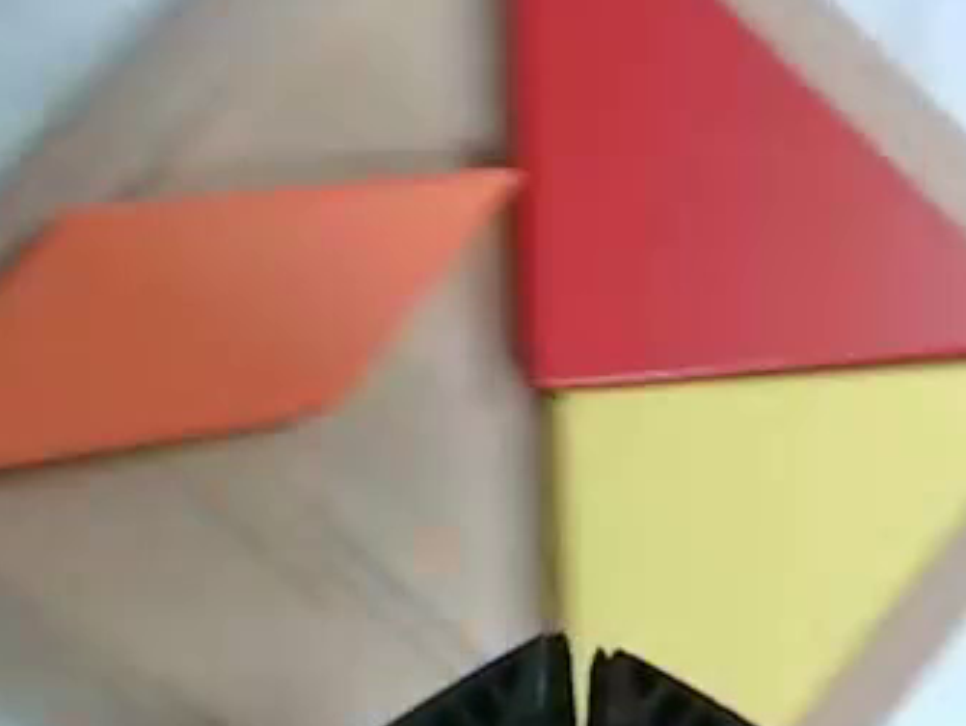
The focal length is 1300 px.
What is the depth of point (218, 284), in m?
0.14
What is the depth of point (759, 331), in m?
0.16
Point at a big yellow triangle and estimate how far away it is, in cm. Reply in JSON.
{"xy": [793, 498], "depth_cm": 15.8}
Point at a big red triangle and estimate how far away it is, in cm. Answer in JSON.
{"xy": [686, 180], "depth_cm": 15.5}
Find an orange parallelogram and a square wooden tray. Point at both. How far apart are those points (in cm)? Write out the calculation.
Orange parallelogram: pixel (183, 325), depth ≈ 14.4 cm
Square wooden tray: pixel (299, 553), depth ≈ 15.2 cm
Gap across the image ≈ 2.7 cm
Depth gap = 15.2 - 14.4 = 0.8 cm
Total distance = sqrt(gap across the image^2 + depth gap^2) = sqrt(2.7^2 + 0.8^2) = 2.8 cm
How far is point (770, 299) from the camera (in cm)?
15.7
